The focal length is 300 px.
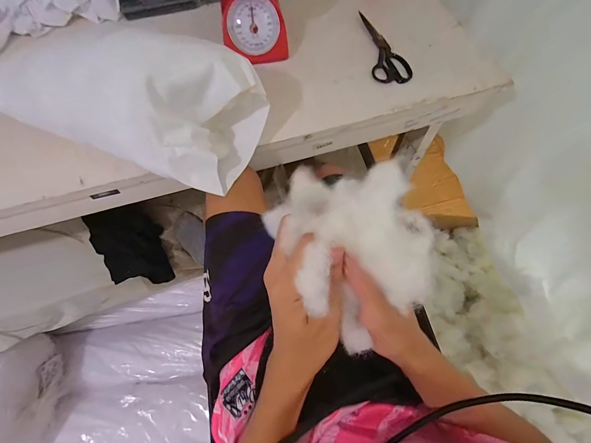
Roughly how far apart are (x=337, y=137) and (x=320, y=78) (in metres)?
0.137

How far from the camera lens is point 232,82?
1.441 ft

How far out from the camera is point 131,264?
0.762 m

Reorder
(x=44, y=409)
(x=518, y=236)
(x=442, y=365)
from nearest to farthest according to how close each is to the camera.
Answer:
(x=442, y=365)
(x=518, y=236)
(x=44, y=409)

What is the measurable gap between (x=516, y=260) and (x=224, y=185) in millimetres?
798

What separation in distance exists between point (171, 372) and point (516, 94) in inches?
51.71

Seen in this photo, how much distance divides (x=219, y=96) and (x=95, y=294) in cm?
70.9

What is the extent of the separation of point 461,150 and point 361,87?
1.572 feet

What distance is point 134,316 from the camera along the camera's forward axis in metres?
1.131

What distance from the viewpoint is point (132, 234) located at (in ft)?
2.522

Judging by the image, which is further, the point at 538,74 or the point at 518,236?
the point at 518,236

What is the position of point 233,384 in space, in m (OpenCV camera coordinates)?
(-0.083, 0.218, 0.401)

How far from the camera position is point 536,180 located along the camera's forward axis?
735 millimetres

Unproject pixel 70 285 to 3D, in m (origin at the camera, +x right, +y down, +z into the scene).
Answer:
(-0.594, 0.169, 0.789)

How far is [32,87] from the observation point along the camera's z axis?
43.3 cm

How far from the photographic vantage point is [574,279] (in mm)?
696

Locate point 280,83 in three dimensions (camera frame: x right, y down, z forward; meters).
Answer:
(-0.032, -0.291, 0.632)

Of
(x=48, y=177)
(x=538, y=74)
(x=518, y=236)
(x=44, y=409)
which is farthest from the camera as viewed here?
(x=44, y=409)

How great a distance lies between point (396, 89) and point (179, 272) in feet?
2.528

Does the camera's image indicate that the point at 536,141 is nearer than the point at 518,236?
Yes

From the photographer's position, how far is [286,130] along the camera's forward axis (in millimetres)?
575

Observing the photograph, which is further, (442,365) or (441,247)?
(441,247)

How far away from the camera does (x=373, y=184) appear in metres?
0.207
